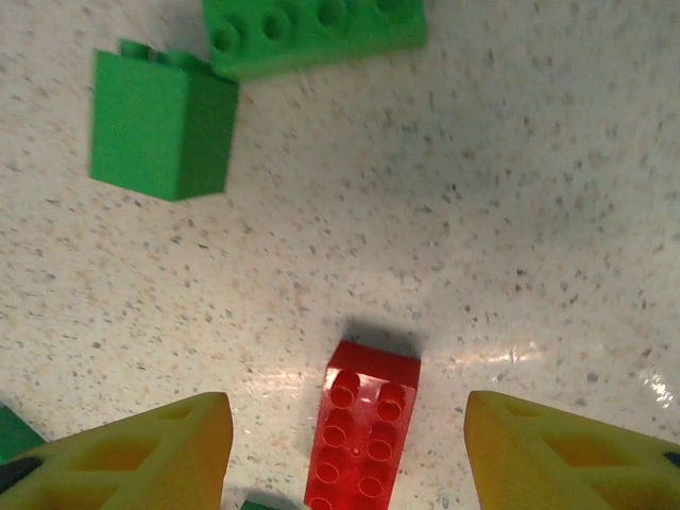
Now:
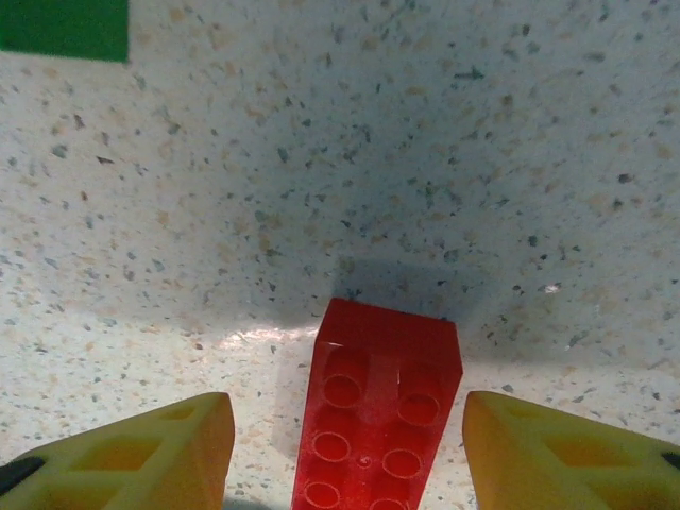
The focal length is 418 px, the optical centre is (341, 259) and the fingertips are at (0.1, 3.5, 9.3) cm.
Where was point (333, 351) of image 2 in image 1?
[337, 373]
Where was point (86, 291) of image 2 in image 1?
[178, 328]
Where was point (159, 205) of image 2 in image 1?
[233, 275]
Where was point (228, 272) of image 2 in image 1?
[274, 320]
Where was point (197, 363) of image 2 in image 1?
[247, 382]
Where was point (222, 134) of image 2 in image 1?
[276, 235]
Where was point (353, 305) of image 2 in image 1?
[353, 345]
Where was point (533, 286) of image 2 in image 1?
[470, 338]
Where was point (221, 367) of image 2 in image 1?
[264, 385]
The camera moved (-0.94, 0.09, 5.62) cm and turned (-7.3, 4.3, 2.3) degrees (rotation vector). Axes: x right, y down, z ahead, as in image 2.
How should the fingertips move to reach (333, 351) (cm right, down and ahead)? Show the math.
Same point in image 1: (337, 373)
Lens distortion: small
With the camera's turn undone = (337, 373) rotated by (7.3, -4.3, -2.3) degrees = (309, 318)
Disparity in y = 318 - 351 = -33 px
Pixels from centre = 318 - 259 = 59 px
Depth = (focal length * move down - pixels from centre * move ahead) / disparity = (418 * 0.09 - 59 * 5.62) / (-33) = (37.62 - 331.58) / (-33) = -293.96 / (-33) = 8.9 cm
Right of the camera = (x - centre x) * depth / focal length = (333 - 341) * 8.9 / 418 = -0.2 cm
Down from the camera = (y - centre y) * depth / focal length = (351 - 259) * 8.9 / 418 = 2.0 cm
From the fingertips = (right, down, depth) - fingertips = (-0.2, 2.0, 8.9) - (0.1, 3.5, 9.3) = (-0.3, -1.5, -0.4) cm
Between the fingers? maybe
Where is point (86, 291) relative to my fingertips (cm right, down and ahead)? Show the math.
Same point in image 1: (178, 328)
Lens distortion: small
With the camera's turn undone = (178, 328) rotated by (7.3, -4.3, -2.3) degrees = (145, 283)
Disparity in x = 145 - 86 = 59 px
Pixels from centre = 145 - 341 = -196 px
Depth = (focal length * move right - pixels from centre * move ahead) / disparity = (418 * (-0.94) - (-196) * 5.62) / 59 = (-392.92 - (-1101.52)) / 59 = 708.6 / 59 = 12.0 cm
Right of the camera = (x - centre x) * depth / focal length = (86 - 341) * 12.0 / 418 = -7.3 cm
Down from the camera = (y - centre y) * depth / focal length = (291 - 259) * 12.0 / 418 = 0.9 cm
From the fingertips = (right, down, depth) - fingertips = (-7.3, 0.9, 12.0) - (0.1, 3.5, 9.3) = (-7.4, -2.6, 2.7) cm
Between the fingers? no
